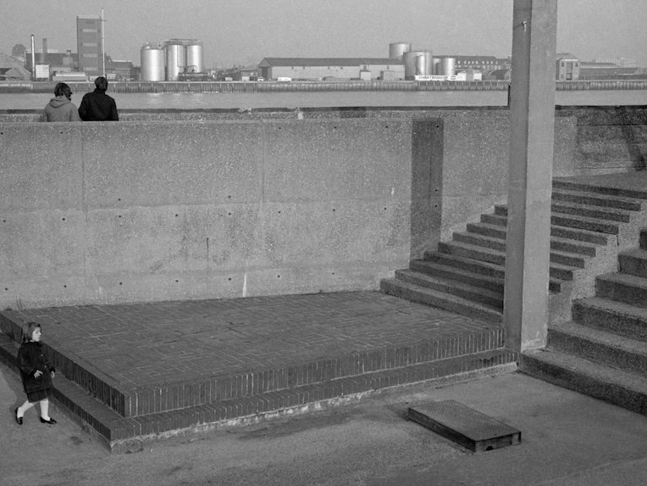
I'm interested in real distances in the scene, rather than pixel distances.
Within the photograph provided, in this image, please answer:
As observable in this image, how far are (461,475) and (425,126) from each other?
5935 millimetres

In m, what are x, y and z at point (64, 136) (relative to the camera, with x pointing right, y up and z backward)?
(-2.85, 1.17, -10.76)

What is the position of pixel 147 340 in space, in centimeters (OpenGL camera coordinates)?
(-171, -94, -956)

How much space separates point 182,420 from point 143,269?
3736mm

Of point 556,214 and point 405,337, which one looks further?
point 556,214

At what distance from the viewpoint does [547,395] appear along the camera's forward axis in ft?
29.8

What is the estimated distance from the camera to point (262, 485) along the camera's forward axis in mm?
6920

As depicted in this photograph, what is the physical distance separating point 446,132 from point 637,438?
5520mm

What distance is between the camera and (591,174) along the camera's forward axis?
1426cm

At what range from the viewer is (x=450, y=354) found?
9571mm

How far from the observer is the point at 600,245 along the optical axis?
1061 centimetres

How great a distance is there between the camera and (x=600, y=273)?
34.6 ft

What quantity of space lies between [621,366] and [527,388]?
896 mm

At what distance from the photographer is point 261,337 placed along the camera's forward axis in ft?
31.9

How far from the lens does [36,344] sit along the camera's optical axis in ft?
25.8

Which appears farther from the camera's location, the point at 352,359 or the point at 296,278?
the point at 296,278

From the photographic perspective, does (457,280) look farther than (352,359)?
Yes

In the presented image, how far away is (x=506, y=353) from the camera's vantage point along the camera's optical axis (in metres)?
9.84

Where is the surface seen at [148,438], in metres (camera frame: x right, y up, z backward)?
(-1.36, -1.52, -7.71)

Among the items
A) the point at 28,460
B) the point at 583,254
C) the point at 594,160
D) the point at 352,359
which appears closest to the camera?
the point at 28,460

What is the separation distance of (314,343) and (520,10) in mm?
3758

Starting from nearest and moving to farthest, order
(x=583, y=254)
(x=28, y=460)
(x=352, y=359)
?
(x=28, y=460)
(x=352, y=359)
(x=583, y=254)

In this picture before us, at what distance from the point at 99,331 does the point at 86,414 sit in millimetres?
2096
